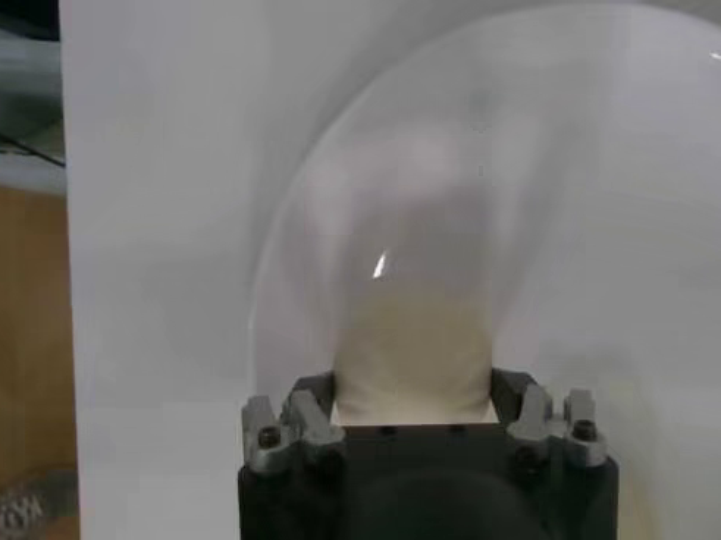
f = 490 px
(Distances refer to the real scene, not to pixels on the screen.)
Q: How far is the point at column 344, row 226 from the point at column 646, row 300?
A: 0.161 meters
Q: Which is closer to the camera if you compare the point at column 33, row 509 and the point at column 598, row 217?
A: the point at column 598, row 217
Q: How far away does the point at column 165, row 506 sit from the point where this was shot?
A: 0.261 meters
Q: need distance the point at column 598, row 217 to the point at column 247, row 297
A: 0.184 meters
